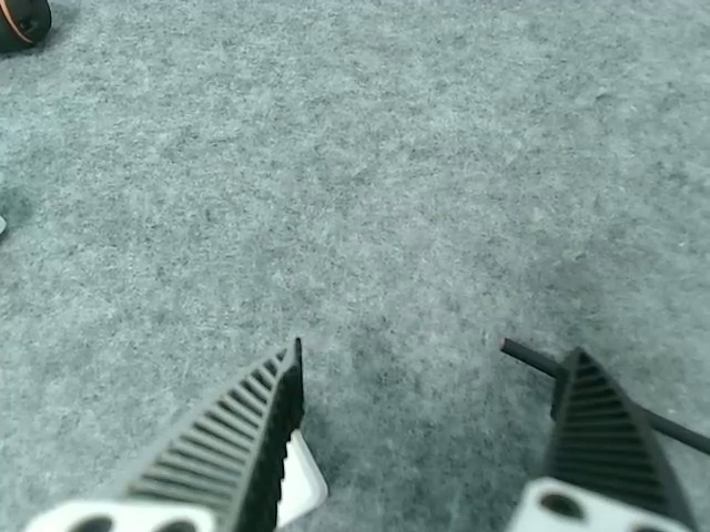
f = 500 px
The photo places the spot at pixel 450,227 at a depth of 7.6 inches.
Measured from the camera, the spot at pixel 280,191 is 8.0 inches away.
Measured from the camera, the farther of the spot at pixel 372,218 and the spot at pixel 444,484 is the spot at pixel 372,218.
